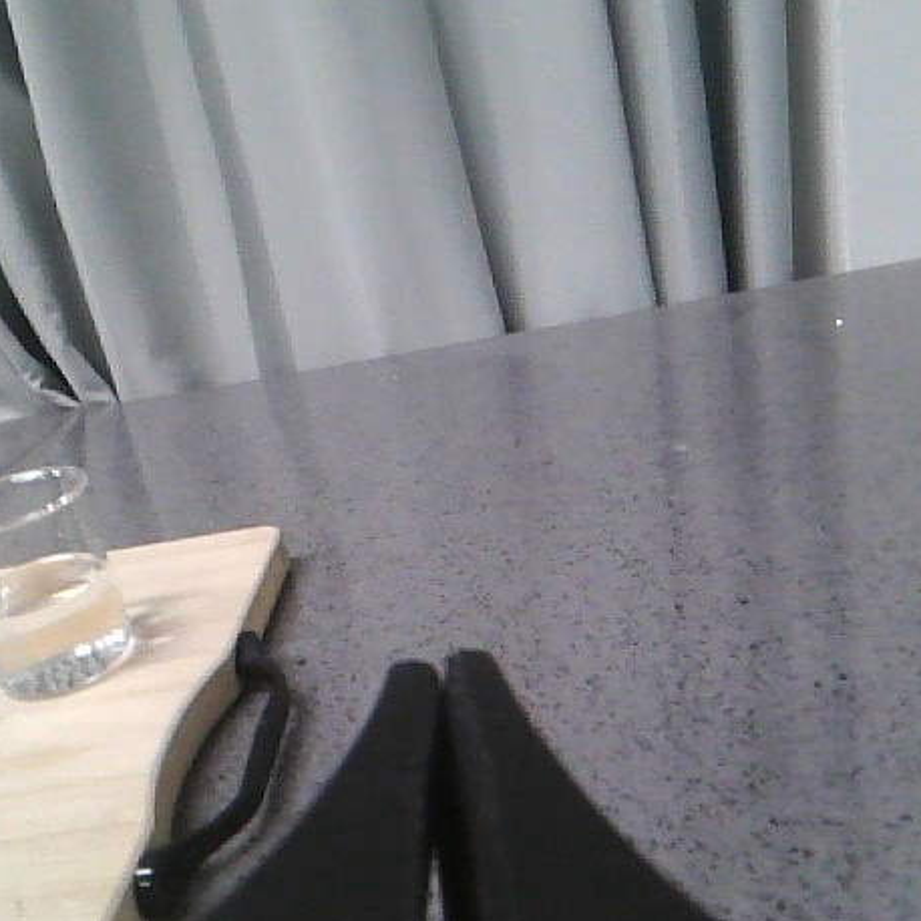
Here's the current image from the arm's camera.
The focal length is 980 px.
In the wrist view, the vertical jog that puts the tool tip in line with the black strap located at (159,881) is 3.9 inches down.
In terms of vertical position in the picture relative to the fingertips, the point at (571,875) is further down.
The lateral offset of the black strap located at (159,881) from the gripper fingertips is 2.6 inches left.
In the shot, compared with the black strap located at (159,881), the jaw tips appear higher.
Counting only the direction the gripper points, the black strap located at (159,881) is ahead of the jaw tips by 3.2 inches.
